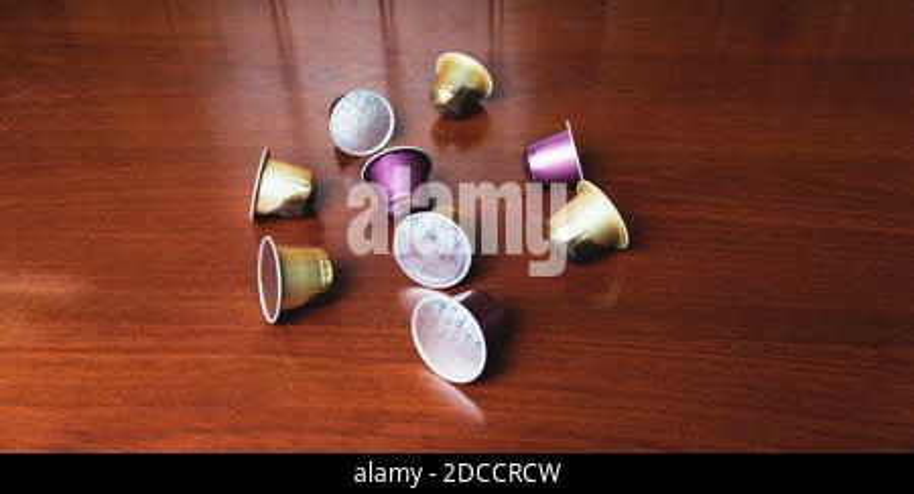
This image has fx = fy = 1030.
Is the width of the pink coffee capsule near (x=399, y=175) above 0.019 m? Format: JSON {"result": true}
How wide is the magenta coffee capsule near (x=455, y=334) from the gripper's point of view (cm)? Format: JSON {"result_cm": 3.5}
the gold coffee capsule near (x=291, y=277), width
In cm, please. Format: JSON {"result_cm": 3.2}
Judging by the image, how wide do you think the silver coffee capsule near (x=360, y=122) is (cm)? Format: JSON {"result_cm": 3.3}
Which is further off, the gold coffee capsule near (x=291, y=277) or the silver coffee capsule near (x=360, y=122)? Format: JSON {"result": "silver coffee capsule"}
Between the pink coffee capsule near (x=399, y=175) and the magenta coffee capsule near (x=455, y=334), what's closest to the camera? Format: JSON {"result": "magenta coffee capsule"}
